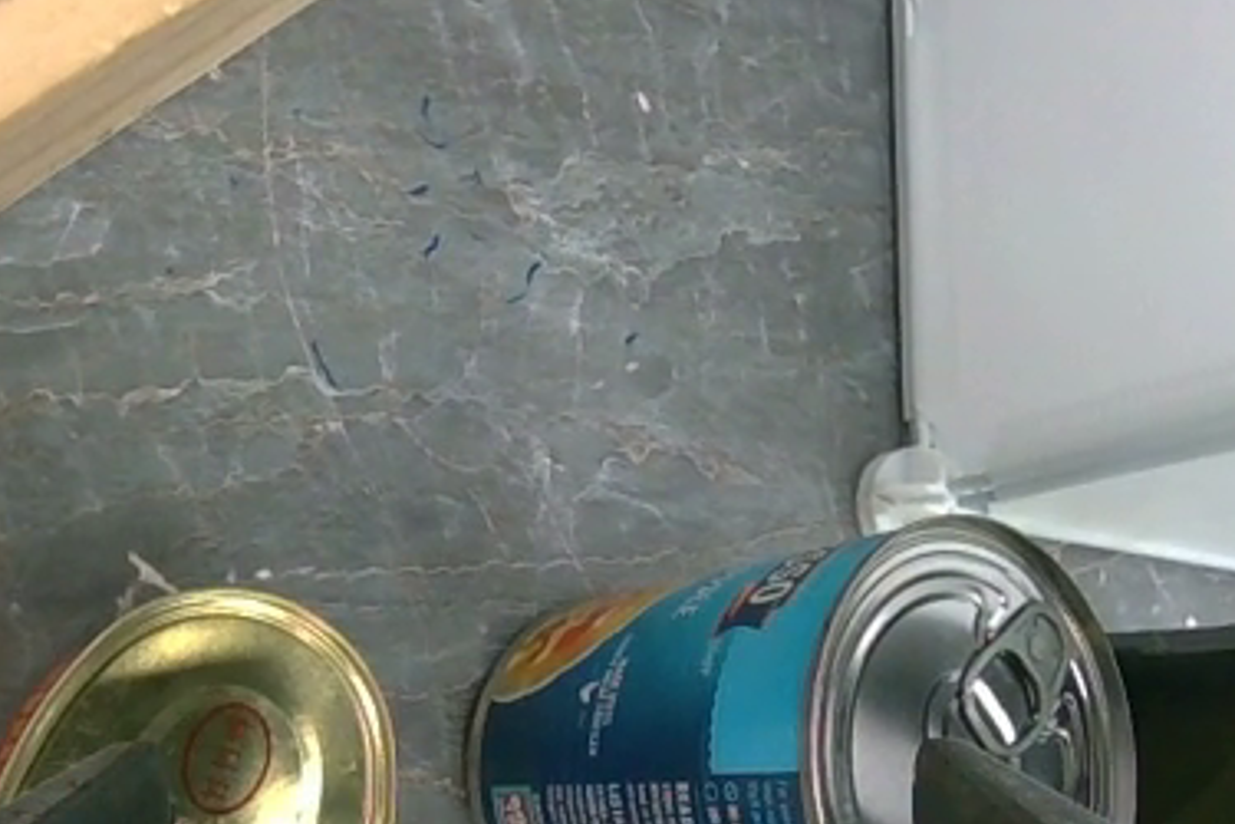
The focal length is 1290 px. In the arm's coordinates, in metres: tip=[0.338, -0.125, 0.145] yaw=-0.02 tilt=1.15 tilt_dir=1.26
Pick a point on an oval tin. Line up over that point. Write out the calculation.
Oval tin: pixel (238, 680)
Where the gripper would land: (255, 797)
Error right in the picture ≈ -0.005 m
Error up in the picture ≈ 0.020 m
Picture right, in the arm's axes = (cos(yaw), sin(yaw)) = (cos(-0.02), sin(-0.02)) = (1.000, -0.020)
Picture up, in the arm's axes = (-sin(yaw), cos(yaw)) = (0.020, 1.000)
Move = error right × picture right + error up × picture up = -0.005 × (1.000, -0.020) + 0.020 × (0.020, 1.000) = (-0.005, 0.020) m
Target = tip + move = (0.338, -0.125) + (-0.005, 0.020) = (0.333, -0.105) m
Distance to move = √((-0.005)² + 0.020²) = 0.021 m
Lined up already (within 0.02 m)? 0.021 ≥ 0.02, so no
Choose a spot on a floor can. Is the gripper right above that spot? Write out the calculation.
Floor can: pixel (736, 720)
Where the gripper would land: (255, 797)
Error right in the picture ≈ 0.067 m
Error up in the picture ≈ 0.011 m
Picture right, in the arm's axes = (cos(yaw), sin(yaw)) = (cos(-0.02), sin(-0.02)) = (1.000, -0.020)
Picture up, in the arm's axes = (-sin(yaw), cos(yaw)) = (0.020, 1.000)
Move = error right × picture right + error up × picture up = 0.067 × (1.000, -0.020) + 0.011 × (0.020, 1.000) = (0.067, 0.010) m
Target = tip + move = (0.338, -0.125) + (0.067, 0.010) = (0.405, -0.115) m
Distance to move = √(0.067² + 0.010²) = 0.068 m
Lined up (within 0.02 m)? 0.068 ≥ 0.02, so no
